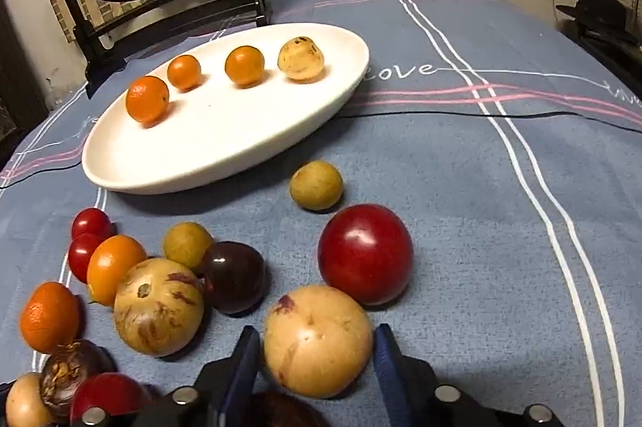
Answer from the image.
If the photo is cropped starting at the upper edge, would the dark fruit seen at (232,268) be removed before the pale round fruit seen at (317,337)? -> yes
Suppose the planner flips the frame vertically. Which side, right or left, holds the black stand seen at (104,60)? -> left
